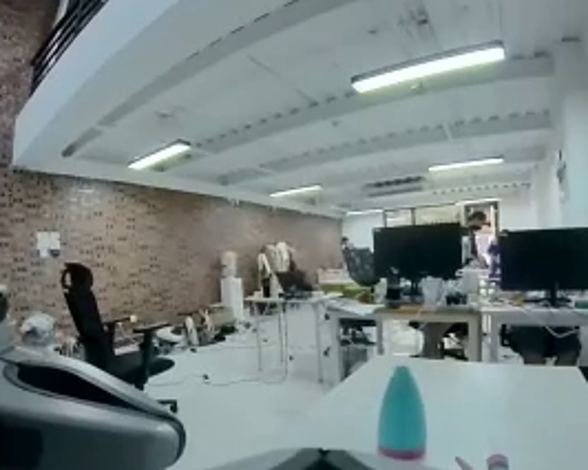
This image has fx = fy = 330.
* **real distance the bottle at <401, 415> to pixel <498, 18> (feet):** 9.9
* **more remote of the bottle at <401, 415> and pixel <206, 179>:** pixel <206, 179>
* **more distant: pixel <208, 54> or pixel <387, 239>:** pixel <208, 54>
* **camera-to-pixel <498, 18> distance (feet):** 7.1
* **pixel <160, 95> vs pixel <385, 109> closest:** pixel <160, 95>
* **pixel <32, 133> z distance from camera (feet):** 10.0
